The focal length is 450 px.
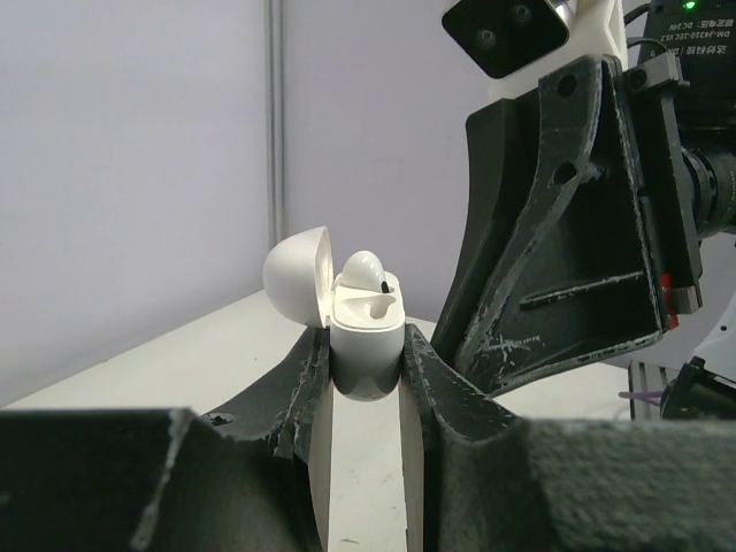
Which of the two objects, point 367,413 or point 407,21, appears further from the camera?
point 407,21

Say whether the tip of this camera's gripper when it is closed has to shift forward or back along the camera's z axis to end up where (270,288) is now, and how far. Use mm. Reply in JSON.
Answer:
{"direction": "back", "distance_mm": 25}

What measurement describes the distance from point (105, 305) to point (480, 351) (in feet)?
2.271

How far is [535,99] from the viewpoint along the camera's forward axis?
17.9cm

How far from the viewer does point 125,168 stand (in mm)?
662

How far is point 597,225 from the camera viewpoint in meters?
0.160

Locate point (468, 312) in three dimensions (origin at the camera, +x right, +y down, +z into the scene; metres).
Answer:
(0.033, 0.011, 0.149)

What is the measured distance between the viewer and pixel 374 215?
2.943ft

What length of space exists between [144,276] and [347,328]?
0.708m

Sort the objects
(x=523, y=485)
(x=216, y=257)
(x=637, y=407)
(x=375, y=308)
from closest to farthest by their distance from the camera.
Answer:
1. (x=523, y=485)
2. (x=375, y=308)
3. (x=637, y=407)
4. (x=216, y=257)

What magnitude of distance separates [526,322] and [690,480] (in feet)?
0.360

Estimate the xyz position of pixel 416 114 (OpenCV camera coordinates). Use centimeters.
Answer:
(8.7, -29.8, 80.7)

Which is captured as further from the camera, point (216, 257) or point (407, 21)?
point (216, 257)

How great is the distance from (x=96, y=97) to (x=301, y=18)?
43.4cm

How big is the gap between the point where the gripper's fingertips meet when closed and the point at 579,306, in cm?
7.1

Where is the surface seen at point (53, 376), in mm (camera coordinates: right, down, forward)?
(-438, 134, 620)

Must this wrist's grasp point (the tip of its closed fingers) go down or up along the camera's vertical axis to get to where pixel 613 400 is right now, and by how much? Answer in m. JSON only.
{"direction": "down", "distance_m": 0.152}

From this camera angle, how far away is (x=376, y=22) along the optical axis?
796mm

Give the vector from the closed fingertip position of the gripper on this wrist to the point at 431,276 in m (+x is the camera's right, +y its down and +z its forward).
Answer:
(0.122, -0.025, 0.724)

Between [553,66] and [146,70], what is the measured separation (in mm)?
664

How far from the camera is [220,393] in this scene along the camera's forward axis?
60.3cm

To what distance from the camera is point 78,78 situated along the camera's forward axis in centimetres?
58.0

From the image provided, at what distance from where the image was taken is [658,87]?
15.3 cm

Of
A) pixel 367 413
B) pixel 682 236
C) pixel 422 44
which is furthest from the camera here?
pixel 422 44

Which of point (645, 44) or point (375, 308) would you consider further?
point (645, 44)

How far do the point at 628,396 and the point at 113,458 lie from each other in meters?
0.711

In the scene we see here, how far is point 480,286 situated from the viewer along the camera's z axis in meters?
0.154
